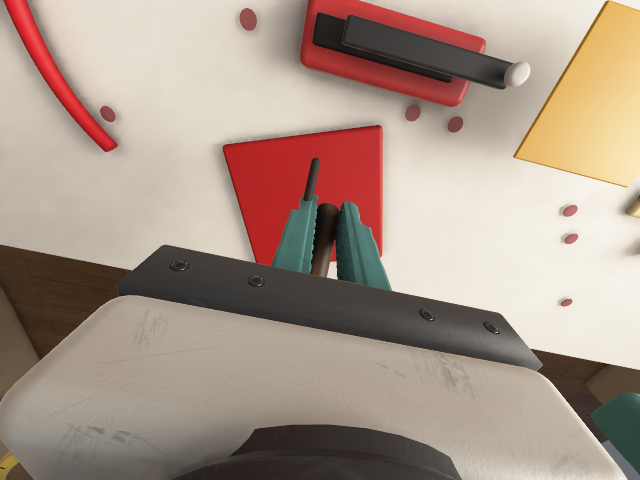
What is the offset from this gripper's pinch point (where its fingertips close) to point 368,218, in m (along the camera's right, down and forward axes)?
(0.056, -0.007, 0.129)

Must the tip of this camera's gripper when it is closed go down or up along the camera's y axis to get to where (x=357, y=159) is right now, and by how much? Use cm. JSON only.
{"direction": "up", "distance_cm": 7.0}

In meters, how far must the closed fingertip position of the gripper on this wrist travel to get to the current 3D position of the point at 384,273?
0.088

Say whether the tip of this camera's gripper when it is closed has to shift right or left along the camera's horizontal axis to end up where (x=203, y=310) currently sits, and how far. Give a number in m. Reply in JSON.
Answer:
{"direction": "left", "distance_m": 0.031}

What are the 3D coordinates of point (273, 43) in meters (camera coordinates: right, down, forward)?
(-0.045, -0.189, 0.238)

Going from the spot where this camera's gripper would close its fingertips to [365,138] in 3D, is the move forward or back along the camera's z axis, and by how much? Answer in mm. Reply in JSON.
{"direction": "forward", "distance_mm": 83}

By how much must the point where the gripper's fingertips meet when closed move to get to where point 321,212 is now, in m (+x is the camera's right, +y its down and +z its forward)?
(-0.004, 0.002, -0.015)

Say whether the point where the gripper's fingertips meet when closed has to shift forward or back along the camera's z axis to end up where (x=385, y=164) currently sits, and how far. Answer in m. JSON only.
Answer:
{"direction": "forward", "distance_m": 0.106}

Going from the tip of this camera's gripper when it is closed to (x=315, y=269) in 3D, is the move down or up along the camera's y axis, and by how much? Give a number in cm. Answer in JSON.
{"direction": "down", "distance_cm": 4.0}

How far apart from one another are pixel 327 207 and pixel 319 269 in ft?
0.140

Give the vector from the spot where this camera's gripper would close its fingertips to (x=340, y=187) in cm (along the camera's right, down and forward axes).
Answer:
(1.9, -4.2, 11.1)

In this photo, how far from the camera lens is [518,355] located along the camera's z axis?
6.7 cm

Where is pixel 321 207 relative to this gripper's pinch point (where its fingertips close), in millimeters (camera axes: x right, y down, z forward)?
(-4, -2, -14)

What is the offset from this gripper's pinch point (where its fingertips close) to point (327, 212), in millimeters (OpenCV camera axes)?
(0, 2, -16)

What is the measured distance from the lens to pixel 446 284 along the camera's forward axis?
0.373m

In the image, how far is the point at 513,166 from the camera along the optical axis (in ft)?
0.940

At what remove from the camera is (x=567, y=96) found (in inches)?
7.92

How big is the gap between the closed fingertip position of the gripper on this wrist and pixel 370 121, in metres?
0.146
